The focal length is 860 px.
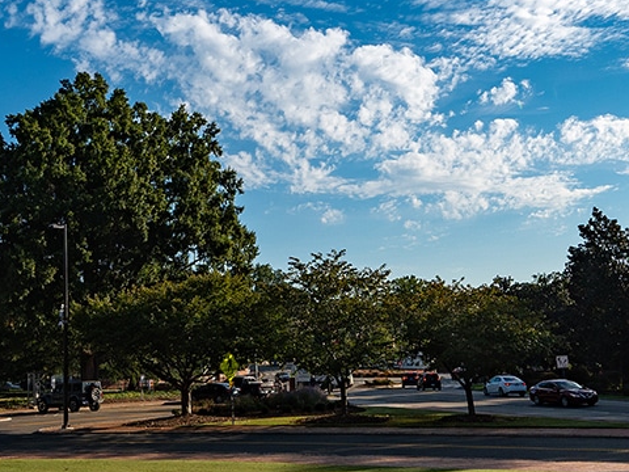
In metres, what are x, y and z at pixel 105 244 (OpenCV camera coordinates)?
(-13.25, 0.49, 54.49)

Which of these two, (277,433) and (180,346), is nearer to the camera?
(277,433)

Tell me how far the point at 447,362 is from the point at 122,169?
27038 millimetres

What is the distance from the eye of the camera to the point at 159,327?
120 ft

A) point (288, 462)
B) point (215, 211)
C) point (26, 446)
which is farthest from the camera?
point (215, 211)

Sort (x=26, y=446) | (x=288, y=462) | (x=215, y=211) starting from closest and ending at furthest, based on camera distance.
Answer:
(x=288, y=462)
(x=26, y=446)
(x=215, y=211)

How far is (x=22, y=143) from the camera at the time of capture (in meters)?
52.9

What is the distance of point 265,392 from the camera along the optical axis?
54507mm

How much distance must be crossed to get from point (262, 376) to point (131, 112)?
94.0 feet

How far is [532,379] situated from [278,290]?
3389 cm

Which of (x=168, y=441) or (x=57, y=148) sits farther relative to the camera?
(x=57, y=148)

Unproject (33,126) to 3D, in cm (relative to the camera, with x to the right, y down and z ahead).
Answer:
(-1706, -665, 5174)

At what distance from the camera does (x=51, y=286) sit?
51.2m

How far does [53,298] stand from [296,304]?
2041 cm

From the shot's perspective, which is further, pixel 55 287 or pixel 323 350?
pixel 55 287

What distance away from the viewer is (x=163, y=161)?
58.6 m

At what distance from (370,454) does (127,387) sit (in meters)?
49.8

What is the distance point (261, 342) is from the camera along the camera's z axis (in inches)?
1448

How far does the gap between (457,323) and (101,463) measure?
15537 millimetres

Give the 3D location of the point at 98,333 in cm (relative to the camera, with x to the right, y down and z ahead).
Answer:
(-973, 435, 3902)

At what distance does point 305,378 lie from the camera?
7569 cm

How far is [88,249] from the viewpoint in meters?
53.1

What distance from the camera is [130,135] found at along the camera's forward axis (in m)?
57.5
